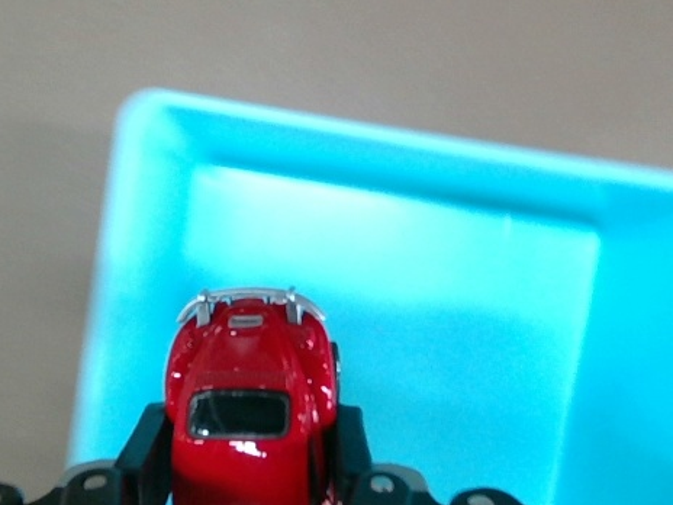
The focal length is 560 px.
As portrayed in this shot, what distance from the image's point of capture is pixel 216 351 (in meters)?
0.138

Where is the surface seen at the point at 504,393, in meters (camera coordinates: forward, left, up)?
(0.312, -0.090, -0.076)

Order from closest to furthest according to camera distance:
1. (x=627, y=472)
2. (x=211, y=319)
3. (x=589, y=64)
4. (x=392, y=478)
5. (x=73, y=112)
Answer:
(x=392, y=478), (x=211, y=319), (x=627, y=472), (x=73, y=112), (x=589, y=64)

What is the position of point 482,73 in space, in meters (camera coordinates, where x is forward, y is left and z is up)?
(0.303, -0.078, 0.096)

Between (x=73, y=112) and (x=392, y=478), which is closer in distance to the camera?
(x=392, y=478)

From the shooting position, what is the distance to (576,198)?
255mm

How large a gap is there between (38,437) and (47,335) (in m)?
0.056

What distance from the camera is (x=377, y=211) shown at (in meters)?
0.301

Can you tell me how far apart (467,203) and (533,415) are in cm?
12.0

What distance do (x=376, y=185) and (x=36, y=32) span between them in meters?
0.198

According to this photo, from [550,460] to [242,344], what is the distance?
0.792 ft

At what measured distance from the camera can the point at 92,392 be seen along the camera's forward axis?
205 mm

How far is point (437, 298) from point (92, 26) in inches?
9.24

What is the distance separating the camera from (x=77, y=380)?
0.294 metres

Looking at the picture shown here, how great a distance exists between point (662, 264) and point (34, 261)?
0.308 meters

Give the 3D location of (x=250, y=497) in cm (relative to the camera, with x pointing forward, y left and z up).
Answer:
(13.0, 2.0, -5.6)

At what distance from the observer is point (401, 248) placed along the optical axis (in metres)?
0.303

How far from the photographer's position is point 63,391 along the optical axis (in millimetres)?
294

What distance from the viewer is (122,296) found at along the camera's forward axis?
21.5cm

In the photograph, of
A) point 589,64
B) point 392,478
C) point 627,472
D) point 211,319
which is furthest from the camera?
point 589,64

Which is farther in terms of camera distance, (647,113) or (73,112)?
(647,113)

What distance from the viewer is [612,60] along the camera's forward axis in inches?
12.16

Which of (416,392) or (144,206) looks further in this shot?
(416,392)
